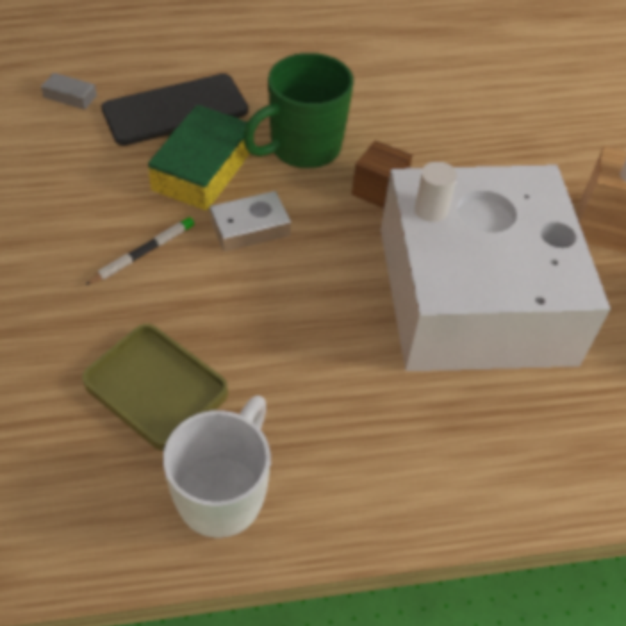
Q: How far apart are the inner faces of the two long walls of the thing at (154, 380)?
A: 70 mm
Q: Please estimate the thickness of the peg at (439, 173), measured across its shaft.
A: 27 mm
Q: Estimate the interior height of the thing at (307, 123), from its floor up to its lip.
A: 77 mm
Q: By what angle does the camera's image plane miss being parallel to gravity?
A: 52°
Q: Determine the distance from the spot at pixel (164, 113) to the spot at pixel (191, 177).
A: 129 mm
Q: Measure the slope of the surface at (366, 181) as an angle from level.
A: 89°
